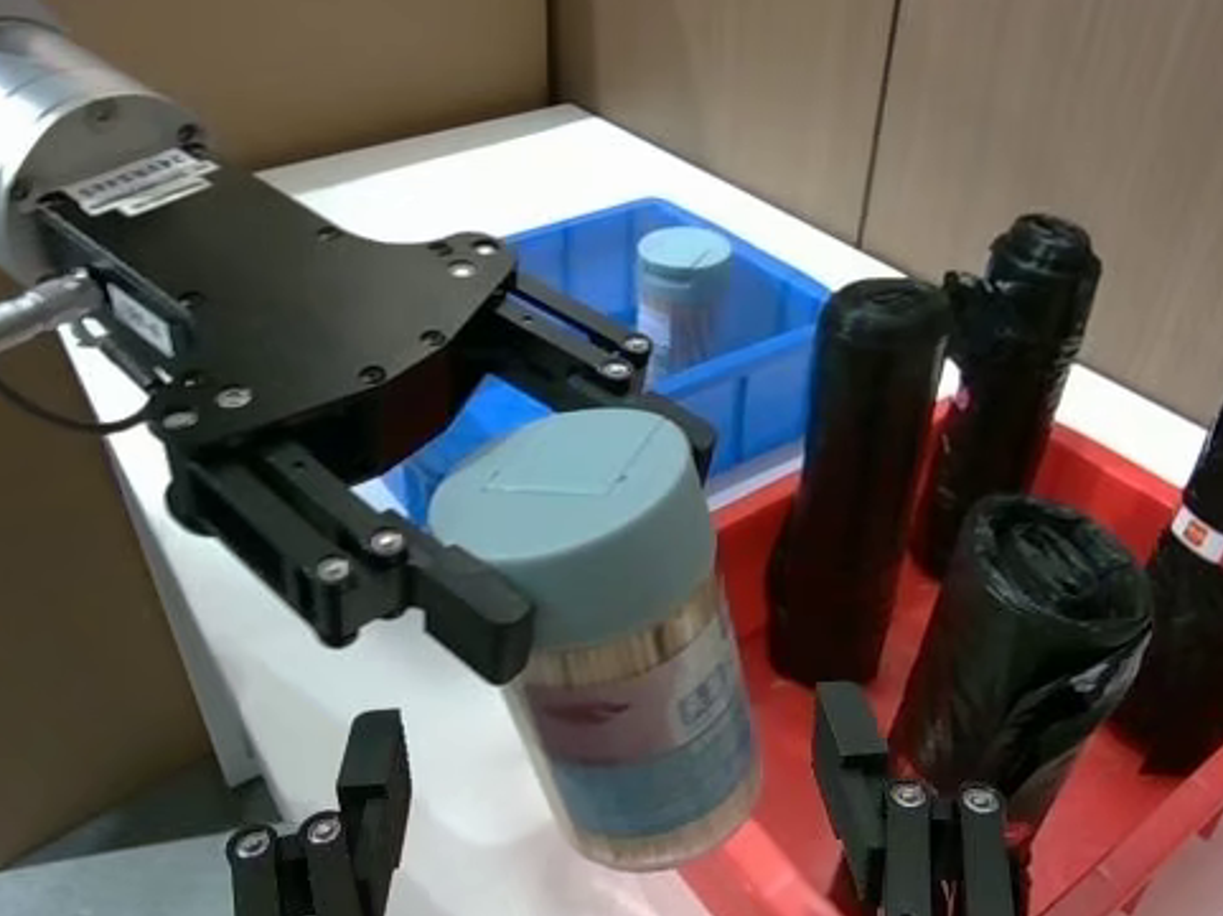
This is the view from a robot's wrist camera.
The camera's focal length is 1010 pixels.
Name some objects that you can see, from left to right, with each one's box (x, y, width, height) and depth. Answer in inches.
1. blue plastic basket: [384, 198, 442, 326]; 18.9 in
2. black plastic bag roll: [765, 280, 183, 404]; 12.2 in
3. black plastic bag roll: [890, 496, 262, 351]; 8.4 in
4. black plastic bag roll: [913, 214, 188, 364]; 14.5 in

